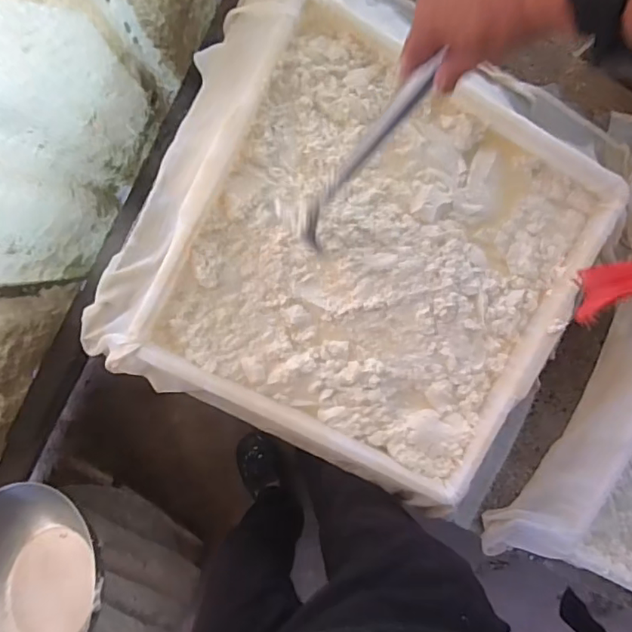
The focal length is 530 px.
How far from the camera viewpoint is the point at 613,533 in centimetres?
76.6

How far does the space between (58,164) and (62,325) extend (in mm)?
380

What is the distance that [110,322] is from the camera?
2.422 feet

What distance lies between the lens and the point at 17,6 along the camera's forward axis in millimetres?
545

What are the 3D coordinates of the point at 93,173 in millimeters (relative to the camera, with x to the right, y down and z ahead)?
(-371, -237, 907)

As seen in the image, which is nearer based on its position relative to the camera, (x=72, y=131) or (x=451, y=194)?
(x=451, y=194)

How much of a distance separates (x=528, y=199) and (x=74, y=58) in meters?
0.61

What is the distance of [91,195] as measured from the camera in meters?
0.95

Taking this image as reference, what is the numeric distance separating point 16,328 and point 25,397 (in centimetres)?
27.3

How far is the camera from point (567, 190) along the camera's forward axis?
28.35 inches

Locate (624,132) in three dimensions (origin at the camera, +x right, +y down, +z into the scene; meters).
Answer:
(0.487, -0.288, 0.823)

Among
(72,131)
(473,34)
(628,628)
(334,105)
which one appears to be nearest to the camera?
(473,34)

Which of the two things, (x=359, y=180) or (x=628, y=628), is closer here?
(x=359, y=180)

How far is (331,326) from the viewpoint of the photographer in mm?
692

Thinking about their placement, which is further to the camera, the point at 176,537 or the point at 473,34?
the point at 176,537

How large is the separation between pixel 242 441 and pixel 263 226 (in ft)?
2.24

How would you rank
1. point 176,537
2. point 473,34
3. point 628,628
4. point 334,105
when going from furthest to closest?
point 628,628
point 176,537
point 334,105
point 473,34

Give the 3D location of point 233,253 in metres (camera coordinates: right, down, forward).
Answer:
(-0.103, -0.078, 0.677)

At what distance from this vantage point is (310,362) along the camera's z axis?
2.227 feet

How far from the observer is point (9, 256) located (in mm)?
746

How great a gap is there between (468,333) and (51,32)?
24.01 inches

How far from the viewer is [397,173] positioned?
2.265 feet

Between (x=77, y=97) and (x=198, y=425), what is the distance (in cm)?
75.9
